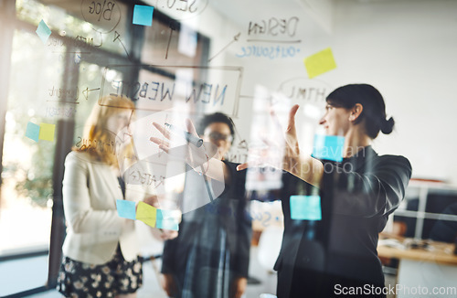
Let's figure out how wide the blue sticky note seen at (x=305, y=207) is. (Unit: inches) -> 3.0 inches
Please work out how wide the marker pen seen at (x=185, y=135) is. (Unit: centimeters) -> 1.6 centimeters
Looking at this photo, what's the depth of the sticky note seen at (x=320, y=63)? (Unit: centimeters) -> 135.4 centimeters
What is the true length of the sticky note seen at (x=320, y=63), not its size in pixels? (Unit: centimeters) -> 7.5 centimeters
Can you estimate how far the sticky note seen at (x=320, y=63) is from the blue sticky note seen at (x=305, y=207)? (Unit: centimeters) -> 35.9 centimeters
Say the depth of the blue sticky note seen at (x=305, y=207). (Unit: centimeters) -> 137.2 centimeters
